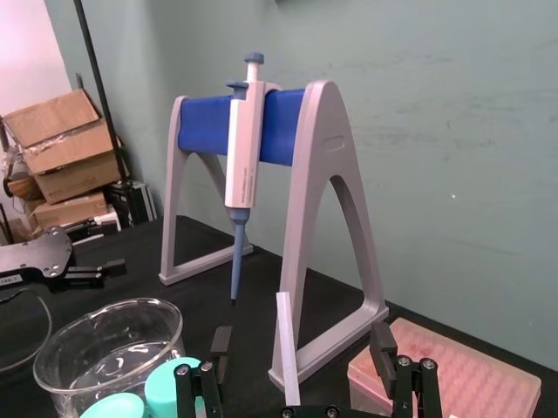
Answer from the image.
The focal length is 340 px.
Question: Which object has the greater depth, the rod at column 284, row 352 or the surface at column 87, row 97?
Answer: The surface at column 87, row 97

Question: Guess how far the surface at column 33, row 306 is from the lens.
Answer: 51.5cm

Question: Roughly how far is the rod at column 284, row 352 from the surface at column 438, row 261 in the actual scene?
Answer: 59.5cm

